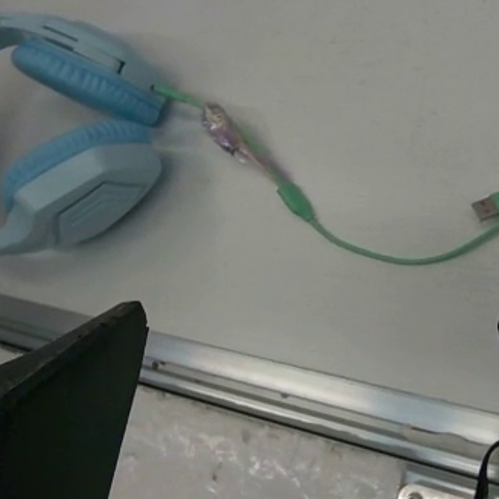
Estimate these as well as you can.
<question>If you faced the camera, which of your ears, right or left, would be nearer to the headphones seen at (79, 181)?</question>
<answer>right</answer>
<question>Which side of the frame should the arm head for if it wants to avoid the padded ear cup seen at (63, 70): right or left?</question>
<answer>right</answer>
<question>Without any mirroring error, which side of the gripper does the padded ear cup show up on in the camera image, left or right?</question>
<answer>left</answer>
